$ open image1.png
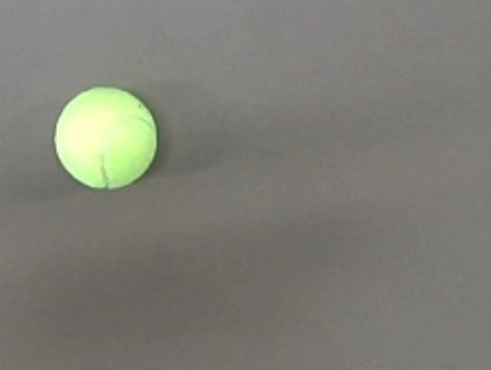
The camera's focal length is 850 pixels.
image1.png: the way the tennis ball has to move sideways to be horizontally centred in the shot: right.
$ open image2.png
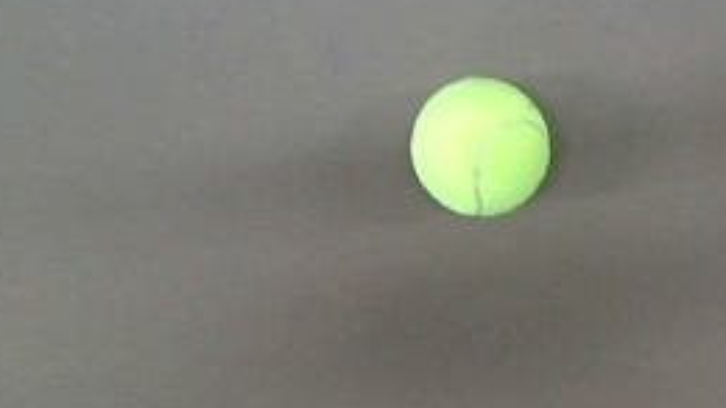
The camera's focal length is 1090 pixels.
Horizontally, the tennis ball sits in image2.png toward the right.
